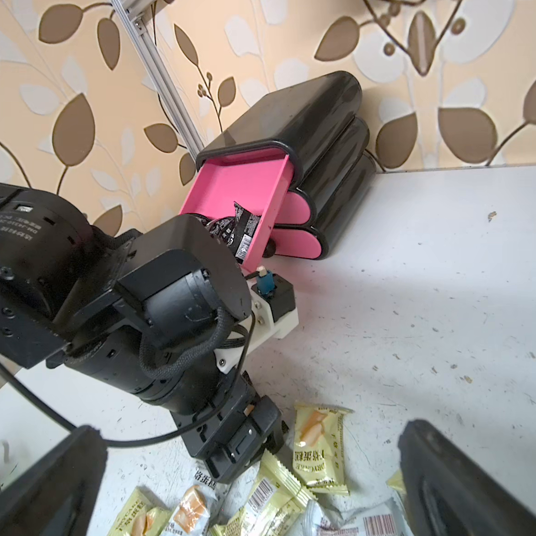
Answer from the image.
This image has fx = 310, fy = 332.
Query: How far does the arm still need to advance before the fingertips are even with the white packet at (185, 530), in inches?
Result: 3.1 in in the pointing direction.
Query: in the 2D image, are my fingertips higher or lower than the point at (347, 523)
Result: In the 2D image, the fingertips appear higher than the point at (347, 523).
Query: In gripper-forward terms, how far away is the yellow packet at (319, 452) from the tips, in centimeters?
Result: That'd be 11.1 cm.
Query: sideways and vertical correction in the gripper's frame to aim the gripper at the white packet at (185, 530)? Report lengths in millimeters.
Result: The alignment correction needed for the white packet at (185, 530) in the end effector's frame is 51 mm left and 212 mm down.
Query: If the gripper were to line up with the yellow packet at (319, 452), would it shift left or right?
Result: It's right for the yellow packet at (319, 452).
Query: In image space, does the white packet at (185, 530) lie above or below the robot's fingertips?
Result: In the image, the white packet at (185, 530) is below the robot's fingertips.
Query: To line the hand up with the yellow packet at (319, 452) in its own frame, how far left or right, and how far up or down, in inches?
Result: Move the gripper 2.5 in right and 6.4 in down.
